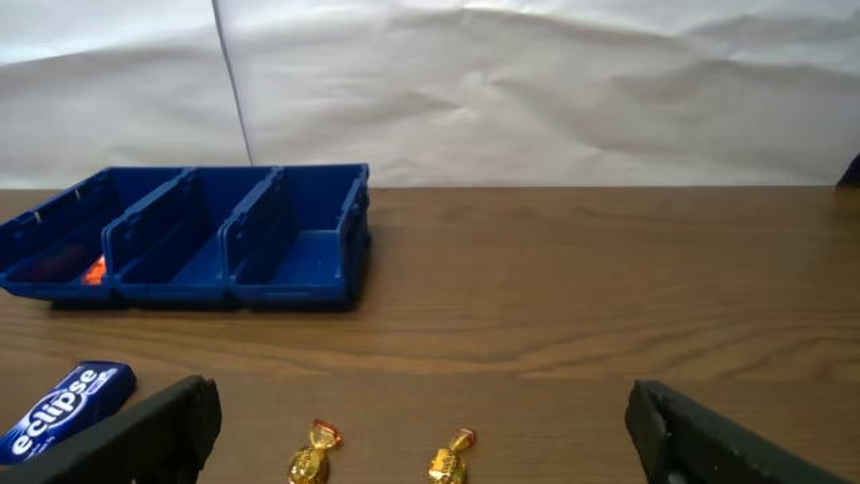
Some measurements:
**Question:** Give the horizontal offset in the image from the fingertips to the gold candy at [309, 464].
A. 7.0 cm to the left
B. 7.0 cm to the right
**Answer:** A

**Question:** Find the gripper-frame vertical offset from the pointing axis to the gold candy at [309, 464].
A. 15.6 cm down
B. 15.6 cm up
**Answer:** A

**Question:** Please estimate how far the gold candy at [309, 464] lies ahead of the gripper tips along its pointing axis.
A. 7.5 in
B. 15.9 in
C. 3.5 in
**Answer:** C

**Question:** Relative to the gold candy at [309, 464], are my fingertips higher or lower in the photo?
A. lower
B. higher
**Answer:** B

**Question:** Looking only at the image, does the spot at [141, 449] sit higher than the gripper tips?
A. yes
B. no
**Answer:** B

